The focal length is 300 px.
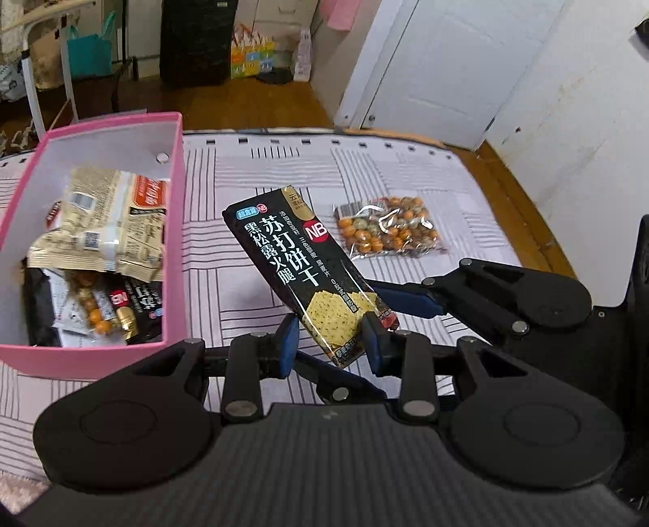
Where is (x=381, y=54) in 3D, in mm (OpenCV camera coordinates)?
(227, -850, 1084)

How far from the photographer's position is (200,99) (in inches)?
48.75

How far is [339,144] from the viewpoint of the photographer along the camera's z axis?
0.531 meters

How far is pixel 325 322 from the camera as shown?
160mm

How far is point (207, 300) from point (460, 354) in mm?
281

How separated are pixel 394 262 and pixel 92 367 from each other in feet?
1.217

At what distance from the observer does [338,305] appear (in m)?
0.169

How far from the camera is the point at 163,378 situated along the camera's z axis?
0.216 ft

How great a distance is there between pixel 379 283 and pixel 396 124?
1.471m

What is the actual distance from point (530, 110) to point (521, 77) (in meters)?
0.207

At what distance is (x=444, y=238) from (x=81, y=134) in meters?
0.553

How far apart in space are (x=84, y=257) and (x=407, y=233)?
37.9 centimetres

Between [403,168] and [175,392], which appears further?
[403,168]

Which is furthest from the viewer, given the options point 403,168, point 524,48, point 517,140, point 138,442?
point 517,140

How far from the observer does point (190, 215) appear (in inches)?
14.30

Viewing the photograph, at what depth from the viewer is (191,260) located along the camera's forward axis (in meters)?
0.328

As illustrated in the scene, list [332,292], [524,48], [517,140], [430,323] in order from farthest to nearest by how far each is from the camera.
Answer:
[517,140] → [524,48] → [430,323] → [332,292]

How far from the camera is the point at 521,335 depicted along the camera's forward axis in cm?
11.1

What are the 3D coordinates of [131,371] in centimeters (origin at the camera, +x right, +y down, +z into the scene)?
(-5.6, 3.4, 6.7)

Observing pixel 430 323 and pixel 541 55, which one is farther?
pixel 541 55

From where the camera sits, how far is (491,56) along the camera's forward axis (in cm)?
112.3

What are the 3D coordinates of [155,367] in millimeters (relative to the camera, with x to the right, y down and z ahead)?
(-52, 35, 75)

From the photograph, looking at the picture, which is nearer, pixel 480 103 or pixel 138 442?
pixel 138 442
